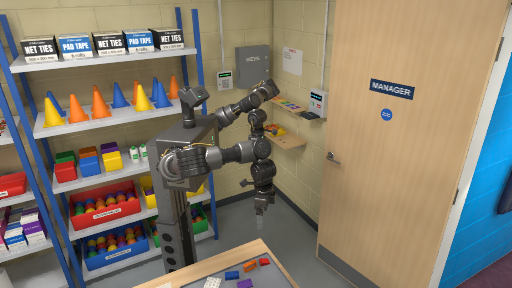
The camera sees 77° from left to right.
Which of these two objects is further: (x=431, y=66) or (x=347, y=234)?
(x=347, y=234)

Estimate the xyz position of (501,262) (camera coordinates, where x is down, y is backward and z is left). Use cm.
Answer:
(97.0, -262.0, -200.9)

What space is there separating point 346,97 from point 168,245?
1387mm

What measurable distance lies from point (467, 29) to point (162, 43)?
1.73 metres

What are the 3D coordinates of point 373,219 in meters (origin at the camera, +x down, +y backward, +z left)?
(0.495, -2.101, -0.771)

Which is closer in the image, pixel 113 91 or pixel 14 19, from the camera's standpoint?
pixel 14 19

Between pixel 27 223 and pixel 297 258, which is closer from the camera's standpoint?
pixel 27 223

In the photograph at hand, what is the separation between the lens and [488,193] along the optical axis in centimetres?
205.7

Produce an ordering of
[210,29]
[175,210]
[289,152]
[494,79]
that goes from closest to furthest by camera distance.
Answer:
[494,79], [175,210], [210,29], [289,152]

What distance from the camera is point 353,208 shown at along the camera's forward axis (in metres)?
2.21

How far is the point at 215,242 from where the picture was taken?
2901 mm

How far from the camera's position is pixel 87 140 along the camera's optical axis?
2511mm

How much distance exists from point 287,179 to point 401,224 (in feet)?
4.80

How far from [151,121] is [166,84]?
338 millimetres

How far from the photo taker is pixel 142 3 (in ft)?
7.67

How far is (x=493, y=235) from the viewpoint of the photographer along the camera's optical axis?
93.91 inches

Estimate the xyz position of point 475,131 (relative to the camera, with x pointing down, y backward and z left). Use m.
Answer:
(-0.060, -1.528, -1.048)

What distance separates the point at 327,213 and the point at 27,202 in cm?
220.7

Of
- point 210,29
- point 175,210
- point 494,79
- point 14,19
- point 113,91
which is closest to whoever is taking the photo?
point 494,79

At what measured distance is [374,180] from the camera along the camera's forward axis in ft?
6.58

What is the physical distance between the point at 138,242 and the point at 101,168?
2.282ft

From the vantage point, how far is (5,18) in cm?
198.1

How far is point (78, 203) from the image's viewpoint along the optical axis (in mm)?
2512
